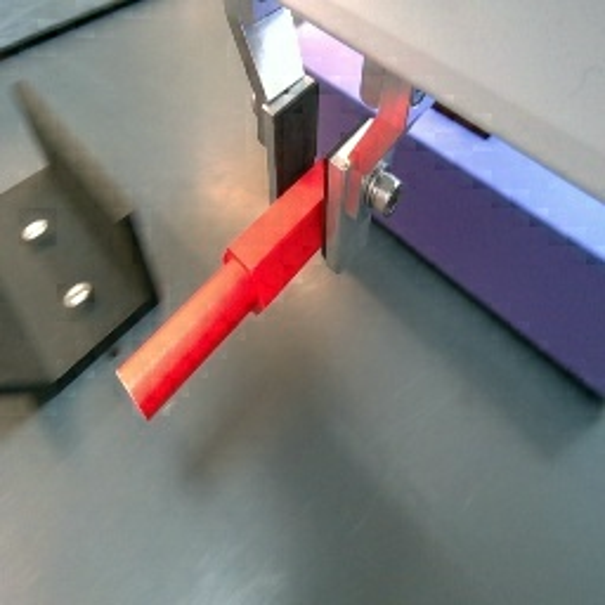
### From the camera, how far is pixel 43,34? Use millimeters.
About 333 millimeters.

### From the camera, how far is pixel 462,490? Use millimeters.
About 156 millimeters.

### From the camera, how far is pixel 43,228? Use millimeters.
About 206 millimeters.

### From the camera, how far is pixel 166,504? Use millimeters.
About 151 millimeters.

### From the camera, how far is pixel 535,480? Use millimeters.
About 158 millimeters.

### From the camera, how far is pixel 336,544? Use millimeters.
About 145 millimeters.

